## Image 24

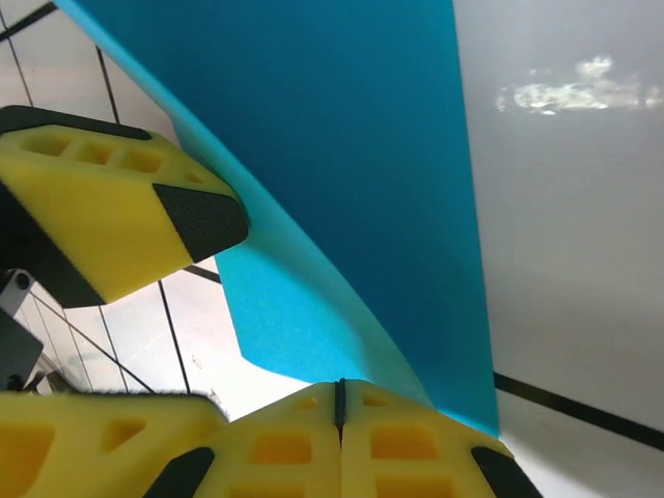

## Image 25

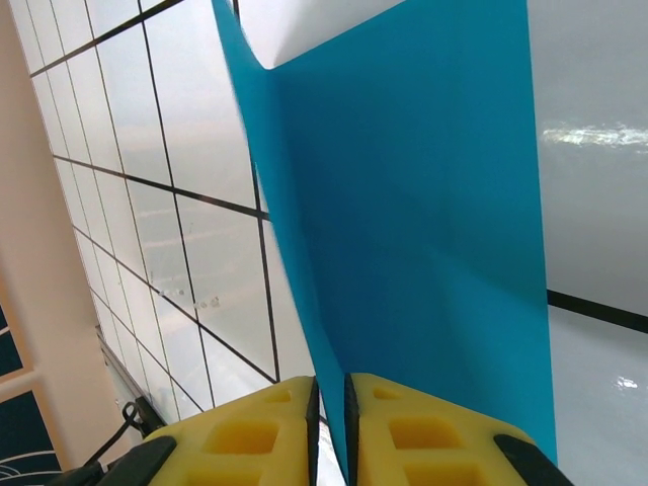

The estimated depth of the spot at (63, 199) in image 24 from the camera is 10 cm.
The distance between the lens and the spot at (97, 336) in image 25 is 69 cm.
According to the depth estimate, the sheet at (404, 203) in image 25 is 12 cm from the camera.
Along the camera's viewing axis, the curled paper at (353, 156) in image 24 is 9 cm out.
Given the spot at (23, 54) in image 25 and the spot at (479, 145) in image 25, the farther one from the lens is the spot at (23, 54) in image 25.
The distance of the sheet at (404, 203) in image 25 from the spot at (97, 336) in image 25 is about 73 cm.
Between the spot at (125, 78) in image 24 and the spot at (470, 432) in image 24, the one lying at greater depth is the spot at (125, 78) in image 24.
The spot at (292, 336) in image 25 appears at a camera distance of 20 cm.
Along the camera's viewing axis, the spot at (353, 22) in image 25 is 12 cm out.
